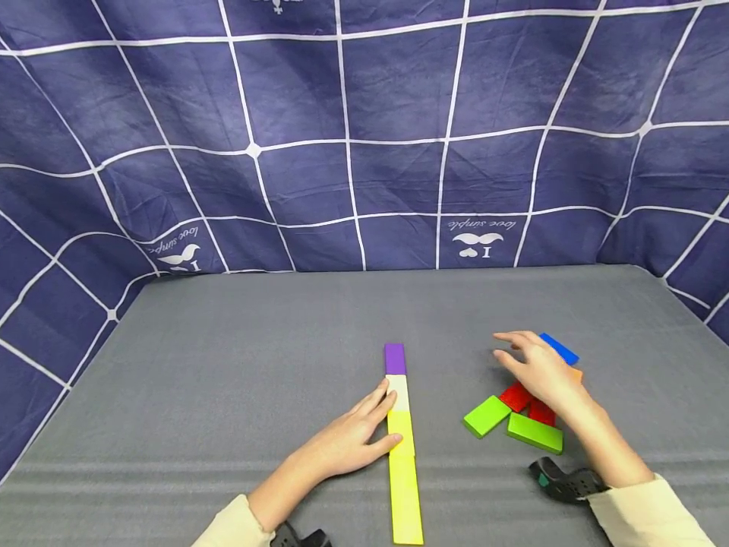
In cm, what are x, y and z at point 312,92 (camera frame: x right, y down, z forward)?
(-7.6, -29.4, 50.3)

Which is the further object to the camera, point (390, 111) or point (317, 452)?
point (390, 111)

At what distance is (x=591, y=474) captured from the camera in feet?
1.23

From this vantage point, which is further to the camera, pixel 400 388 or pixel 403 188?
pixel 403 188

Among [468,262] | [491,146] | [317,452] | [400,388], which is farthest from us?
[468,262]

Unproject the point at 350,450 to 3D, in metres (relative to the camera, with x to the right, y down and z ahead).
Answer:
(-0.016, 0.227, 0.403)

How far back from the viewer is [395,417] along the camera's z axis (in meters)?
0.46

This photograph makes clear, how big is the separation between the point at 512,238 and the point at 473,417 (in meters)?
0.38

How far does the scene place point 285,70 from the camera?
48.4cm

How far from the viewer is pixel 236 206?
24.21 inches

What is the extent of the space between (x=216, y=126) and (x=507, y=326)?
572 mm

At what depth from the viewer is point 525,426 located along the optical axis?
0.45 m

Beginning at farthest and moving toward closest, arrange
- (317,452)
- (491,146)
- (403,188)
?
(403,188) > (491,146) > (317,452)

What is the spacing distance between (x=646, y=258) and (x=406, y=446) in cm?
62.3

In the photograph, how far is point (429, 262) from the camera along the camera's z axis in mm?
738

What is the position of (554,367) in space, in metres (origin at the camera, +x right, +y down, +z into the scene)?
(0.218, 0.120, 0.421)

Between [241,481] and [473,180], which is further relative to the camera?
[473,180]

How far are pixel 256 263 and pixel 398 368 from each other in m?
0.40

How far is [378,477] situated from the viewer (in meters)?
0.41

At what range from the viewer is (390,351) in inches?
21.55

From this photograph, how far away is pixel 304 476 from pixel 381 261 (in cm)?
45.4

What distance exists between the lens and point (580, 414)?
1.230 feet

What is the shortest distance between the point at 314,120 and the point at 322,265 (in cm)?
30.1
